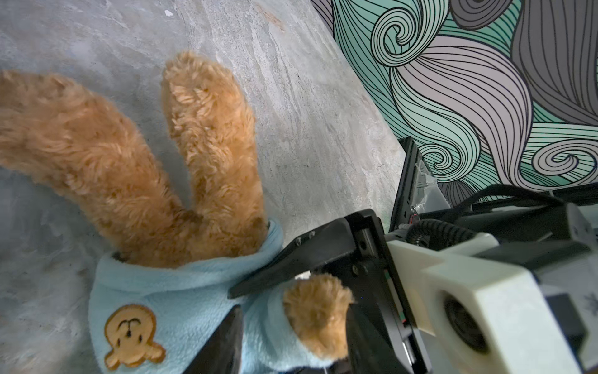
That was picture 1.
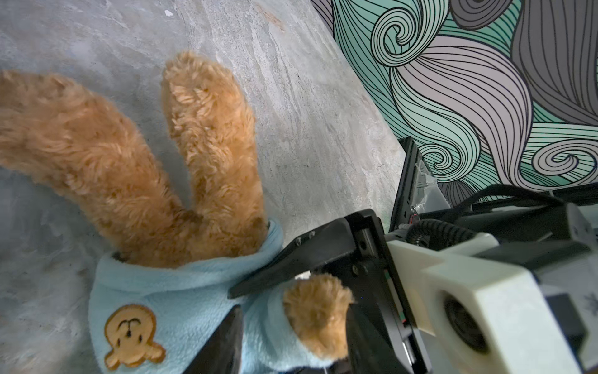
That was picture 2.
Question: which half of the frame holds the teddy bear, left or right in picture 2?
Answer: left

